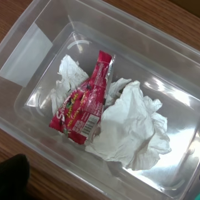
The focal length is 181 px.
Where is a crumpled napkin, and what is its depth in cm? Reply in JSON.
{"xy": [129, 128], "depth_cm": 26.6}
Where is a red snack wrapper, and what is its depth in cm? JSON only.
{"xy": [82, 103], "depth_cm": 26.7}
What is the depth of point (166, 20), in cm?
32.7
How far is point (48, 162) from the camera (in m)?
0.289
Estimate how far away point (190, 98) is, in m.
0.297
